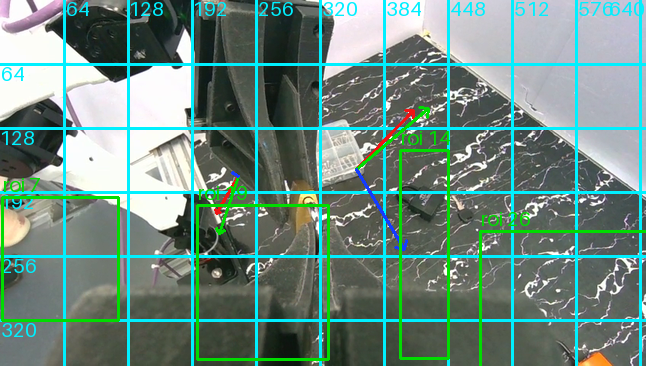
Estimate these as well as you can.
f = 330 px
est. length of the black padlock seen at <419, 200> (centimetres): 8.8
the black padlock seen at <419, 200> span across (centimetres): 5.6
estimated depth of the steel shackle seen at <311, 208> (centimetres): 15.8
